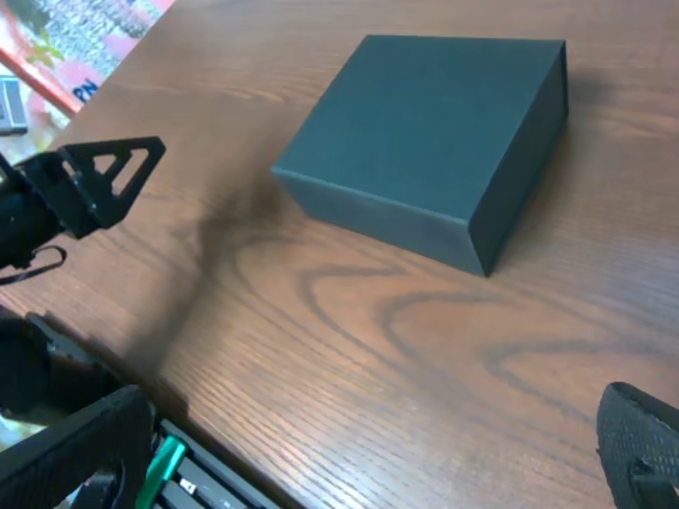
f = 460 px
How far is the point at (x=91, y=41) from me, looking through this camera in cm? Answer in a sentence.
From the lens, the point at (x=91, y=41) is about 111.8 centimeters away.

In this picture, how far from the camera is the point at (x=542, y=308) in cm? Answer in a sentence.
Measured from the camera, the point at (x=542, y=308) is 33.5 centimeters away.

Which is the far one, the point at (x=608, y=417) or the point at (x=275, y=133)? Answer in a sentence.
Measured from the camera, the farther of the point at (x=608, y=417) and the point at (x=275, y=133) is the point at (x=275, y=133).

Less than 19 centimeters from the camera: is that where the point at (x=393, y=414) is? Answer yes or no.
No.

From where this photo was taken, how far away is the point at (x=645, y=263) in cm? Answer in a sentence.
The z-distance from the camera to the point at (x=645, y=263) is 31.7 centimeters.

